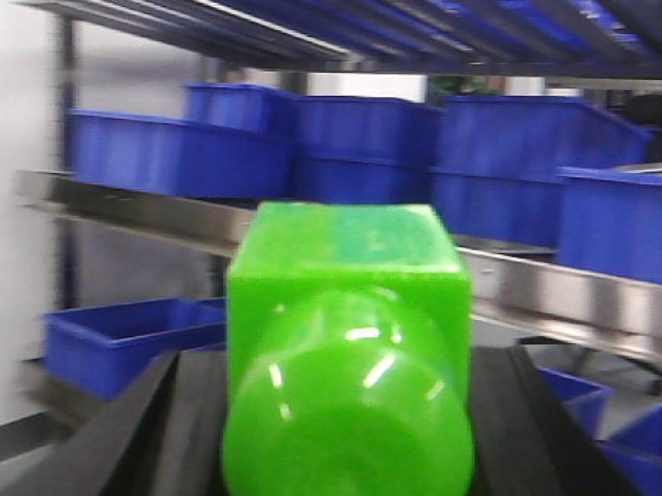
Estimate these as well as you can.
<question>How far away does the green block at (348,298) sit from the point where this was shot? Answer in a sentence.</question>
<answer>From the viewpoint of this photo, the green block at (348,298) is 92 millimeters away.</answer>
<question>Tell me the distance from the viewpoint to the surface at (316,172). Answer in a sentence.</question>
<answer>The photo places the surface at (316,172) at a depth of 1795 millimeters.</answer>
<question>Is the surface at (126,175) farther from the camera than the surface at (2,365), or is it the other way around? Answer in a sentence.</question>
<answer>Of the surface at (126,175) and the surface at (2,365), the one sitting further away is the surface at (2,365).</answer>
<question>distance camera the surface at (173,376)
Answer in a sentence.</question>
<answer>The surface at (173,376) is at a depth of 113 millimeters.</answer>
